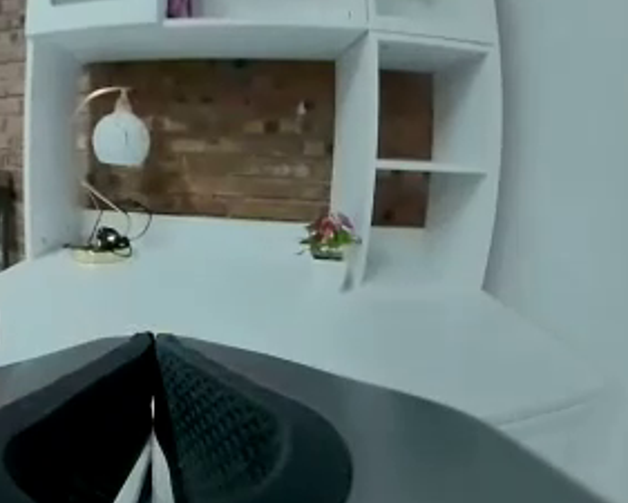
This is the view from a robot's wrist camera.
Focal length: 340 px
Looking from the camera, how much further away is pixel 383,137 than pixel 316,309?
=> 33.5cm
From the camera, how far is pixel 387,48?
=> 64.4cm
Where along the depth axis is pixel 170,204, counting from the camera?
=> 86.6cm
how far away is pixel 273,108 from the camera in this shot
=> 85.7cm
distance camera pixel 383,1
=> 78.3cm
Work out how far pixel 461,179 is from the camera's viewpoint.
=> 79.9cm
